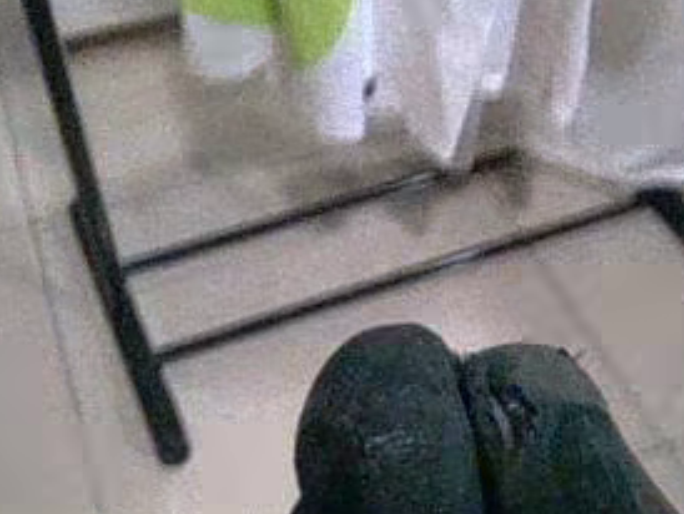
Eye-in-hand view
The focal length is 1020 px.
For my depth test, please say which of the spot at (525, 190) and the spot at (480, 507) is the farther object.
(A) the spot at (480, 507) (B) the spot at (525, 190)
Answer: (B) the spot at (525, 190)
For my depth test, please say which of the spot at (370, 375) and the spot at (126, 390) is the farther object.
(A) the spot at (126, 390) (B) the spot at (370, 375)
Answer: (A) the spot at (126, 390)
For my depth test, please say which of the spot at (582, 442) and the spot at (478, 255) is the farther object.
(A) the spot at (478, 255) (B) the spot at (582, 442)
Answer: (A) the spot at (478, 255)
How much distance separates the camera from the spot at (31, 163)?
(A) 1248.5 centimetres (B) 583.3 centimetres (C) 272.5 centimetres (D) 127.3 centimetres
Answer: (D) 127.3 centimetres
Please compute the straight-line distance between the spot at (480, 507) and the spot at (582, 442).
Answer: 0.9 centimetres
